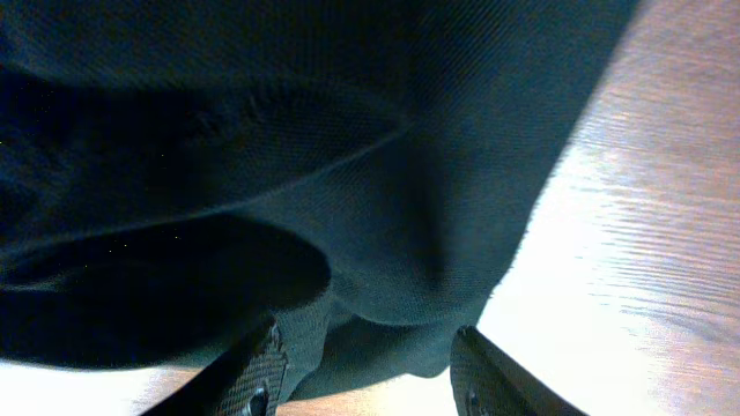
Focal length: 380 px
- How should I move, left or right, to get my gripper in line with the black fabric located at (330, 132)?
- Easy: left.
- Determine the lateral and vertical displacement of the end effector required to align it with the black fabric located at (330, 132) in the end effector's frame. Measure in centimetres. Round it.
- Shift 1 cm left and 4 cm up.
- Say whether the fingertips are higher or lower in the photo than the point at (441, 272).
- The fingertips are lower in the photo.
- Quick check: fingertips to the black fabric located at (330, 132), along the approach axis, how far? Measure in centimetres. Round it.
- Around 4 cm to go.
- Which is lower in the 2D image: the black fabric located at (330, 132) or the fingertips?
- The fingertips are lower in the 2D image.
